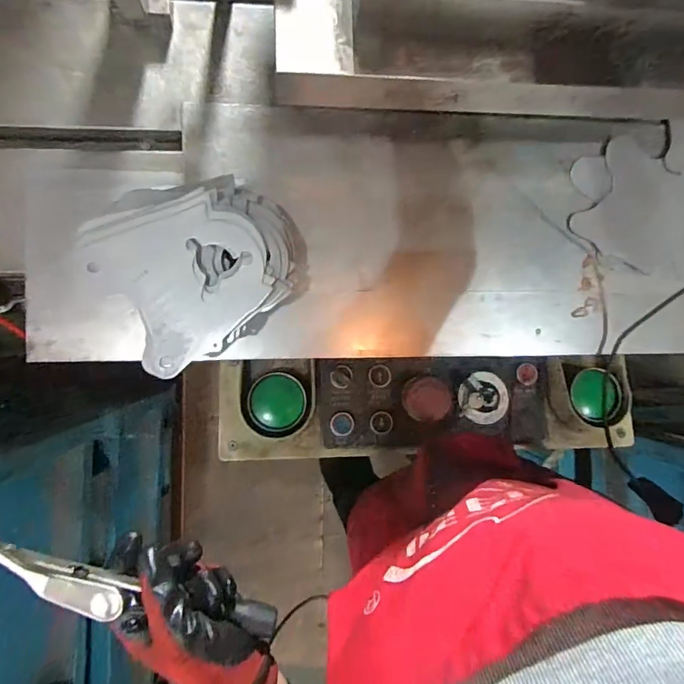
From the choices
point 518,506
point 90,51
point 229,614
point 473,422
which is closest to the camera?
point 518,506

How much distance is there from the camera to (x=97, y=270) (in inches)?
14.98

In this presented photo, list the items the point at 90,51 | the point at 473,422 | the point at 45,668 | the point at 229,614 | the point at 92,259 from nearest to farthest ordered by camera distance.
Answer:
the point at 229,614, the point at 92,259, the point at 90,51, the point at 473,422, the point at 45,668

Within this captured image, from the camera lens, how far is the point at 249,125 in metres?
0.483

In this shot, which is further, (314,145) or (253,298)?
(314,145)

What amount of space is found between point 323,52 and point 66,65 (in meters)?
0.297

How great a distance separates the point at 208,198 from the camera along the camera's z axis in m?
0.389

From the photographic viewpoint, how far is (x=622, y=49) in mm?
355

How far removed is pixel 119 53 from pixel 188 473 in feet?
3.368

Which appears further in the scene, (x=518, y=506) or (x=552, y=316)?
(x=552, y=316)

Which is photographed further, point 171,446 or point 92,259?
point 171,446

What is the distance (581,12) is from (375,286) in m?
0.288

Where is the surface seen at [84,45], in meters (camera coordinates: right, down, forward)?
(-0.267, -0.307, 0.468)

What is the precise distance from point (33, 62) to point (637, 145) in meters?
0.665

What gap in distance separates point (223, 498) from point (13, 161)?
1.012 meters

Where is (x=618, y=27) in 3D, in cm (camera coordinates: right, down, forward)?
(20.9, -23.8, 34.3)

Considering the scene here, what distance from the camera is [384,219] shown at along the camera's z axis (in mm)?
505

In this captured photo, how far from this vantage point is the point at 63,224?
46.4cm

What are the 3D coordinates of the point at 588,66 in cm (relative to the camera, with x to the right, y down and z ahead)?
(19.8, -22.1, 36.3)

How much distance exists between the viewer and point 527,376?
59.7cm

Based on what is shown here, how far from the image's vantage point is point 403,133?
489mm

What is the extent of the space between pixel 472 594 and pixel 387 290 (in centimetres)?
33.1

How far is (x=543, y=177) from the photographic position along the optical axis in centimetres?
52.4
